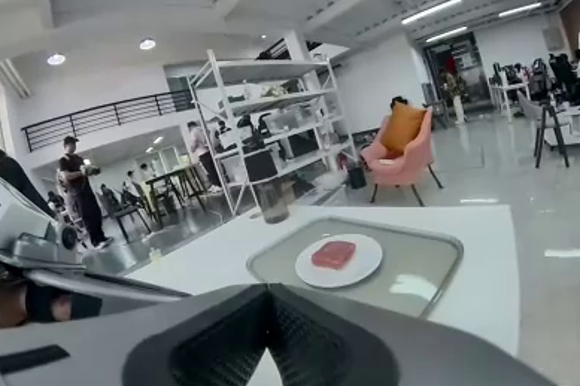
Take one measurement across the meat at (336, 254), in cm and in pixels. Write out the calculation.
True span ≈ 6.2 cm
Edges: (315, 253), (351, 256)
Span in pixels = √((351 − 315)² + (256 − 253)²) = 36 px
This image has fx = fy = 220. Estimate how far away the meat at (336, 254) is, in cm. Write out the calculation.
Depth = focal length × true span ÷ span in pixels = 220 × 6.2 ÷ 36 = 37.9 cm
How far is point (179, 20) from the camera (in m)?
2.31
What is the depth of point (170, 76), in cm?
731.6
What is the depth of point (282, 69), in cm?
281.7
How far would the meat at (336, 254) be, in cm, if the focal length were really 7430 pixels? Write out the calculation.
Depth = focal length × true span ÷ span in pixels = 7430 × 6.2 ÷ 36 = 1279.6 cm
